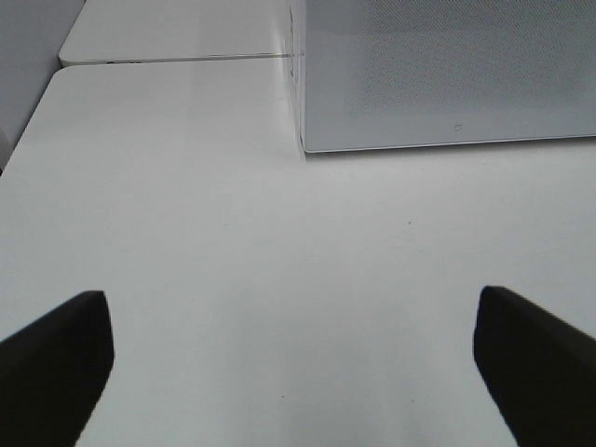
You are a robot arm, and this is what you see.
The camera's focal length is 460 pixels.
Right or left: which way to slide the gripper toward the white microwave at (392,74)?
right
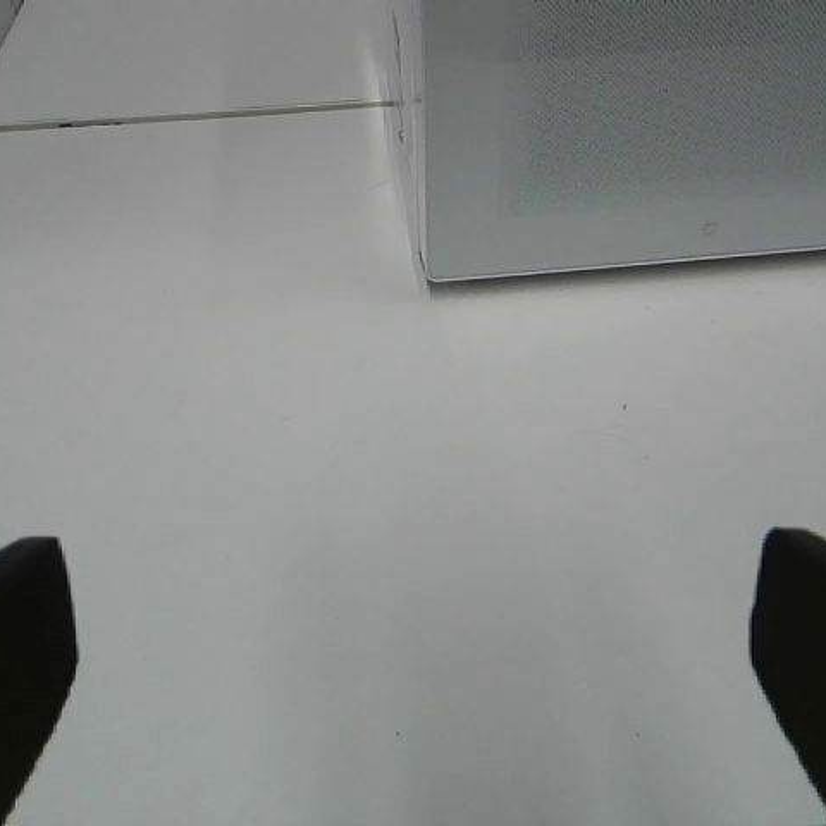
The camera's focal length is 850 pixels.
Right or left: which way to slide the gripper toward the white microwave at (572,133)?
right
